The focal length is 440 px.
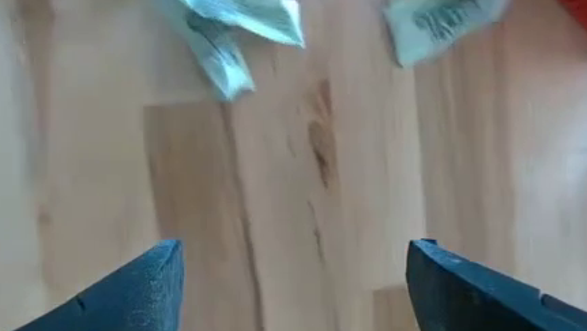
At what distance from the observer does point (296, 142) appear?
0.688 ft

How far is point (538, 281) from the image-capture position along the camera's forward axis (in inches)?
9.85

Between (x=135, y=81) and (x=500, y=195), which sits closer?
(x=135, y=81)

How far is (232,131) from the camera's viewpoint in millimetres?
201

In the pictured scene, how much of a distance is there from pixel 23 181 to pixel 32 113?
1.14 inches

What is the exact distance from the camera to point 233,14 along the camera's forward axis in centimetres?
18.4

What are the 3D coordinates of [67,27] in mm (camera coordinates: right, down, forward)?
(-95, -58, 181)

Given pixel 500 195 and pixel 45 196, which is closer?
pixel 45 196

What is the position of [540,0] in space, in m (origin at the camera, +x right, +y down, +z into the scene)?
(0.128, -0.086, 0.244)

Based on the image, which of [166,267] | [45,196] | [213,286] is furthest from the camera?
[213,286]

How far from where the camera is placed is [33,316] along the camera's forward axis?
0.180m

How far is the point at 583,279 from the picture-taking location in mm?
258

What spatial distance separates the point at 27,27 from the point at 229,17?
8.4cm

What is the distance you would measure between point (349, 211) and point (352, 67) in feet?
0.228

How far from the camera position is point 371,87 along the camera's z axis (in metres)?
0.219

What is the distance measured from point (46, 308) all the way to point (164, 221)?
0.205ft

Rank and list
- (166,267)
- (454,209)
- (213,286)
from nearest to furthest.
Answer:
(166,267), (213,286), (454,209)

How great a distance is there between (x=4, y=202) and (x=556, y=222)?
27.6cm

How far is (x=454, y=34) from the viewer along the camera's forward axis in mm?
229

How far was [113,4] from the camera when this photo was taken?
18.5 cm

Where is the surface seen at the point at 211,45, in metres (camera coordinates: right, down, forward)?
(-0.034, -0.050, 0.183)

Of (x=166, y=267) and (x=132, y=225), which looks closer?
(x=166, y=267)

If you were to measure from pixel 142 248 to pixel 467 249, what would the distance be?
0.165m
